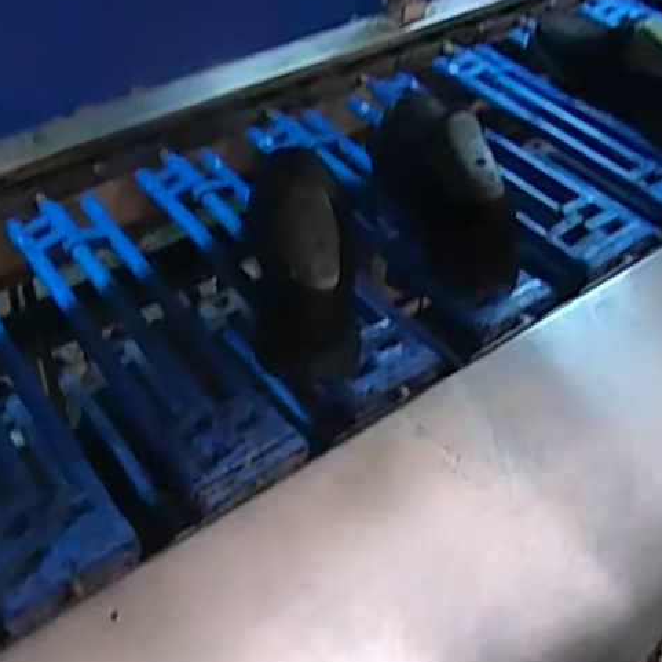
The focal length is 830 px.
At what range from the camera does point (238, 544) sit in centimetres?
53.6

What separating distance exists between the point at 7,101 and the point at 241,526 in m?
0.351

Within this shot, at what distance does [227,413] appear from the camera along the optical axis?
25.93 inches

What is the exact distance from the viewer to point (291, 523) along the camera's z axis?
0.549 metres

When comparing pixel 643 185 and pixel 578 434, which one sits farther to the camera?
pixel 643 185

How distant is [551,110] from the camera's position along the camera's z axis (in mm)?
971

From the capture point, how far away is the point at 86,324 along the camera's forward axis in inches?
28.57

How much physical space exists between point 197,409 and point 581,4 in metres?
0.897

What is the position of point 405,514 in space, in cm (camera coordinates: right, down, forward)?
(4.8, 11.9, 55.8)

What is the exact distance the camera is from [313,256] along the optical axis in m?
0.624

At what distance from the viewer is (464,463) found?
23.33 inches

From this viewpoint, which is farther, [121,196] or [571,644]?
[121,196]

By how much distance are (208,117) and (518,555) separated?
0.607m

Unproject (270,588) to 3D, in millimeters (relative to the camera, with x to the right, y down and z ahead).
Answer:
(-37, 155, 519)

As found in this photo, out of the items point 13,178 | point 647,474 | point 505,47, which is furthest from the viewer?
point 505,47

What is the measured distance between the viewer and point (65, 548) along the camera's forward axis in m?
0.560

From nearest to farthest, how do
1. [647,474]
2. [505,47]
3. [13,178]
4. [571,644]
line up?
[571,644], [647,474], [13,178], [505,47]

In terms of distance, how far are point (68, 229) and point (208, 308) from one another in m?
0.241

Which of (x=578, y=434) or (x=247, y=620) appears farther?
(x=578, y=434)

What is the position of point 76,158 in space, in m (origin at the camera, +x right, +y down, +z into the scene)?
(-0.267, -0.181, 0.852)

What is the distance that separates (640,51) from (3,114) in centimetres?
85.4

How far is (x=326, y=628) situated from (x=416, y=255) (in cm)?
36.8

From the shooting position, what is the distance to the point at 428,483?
57.7cm
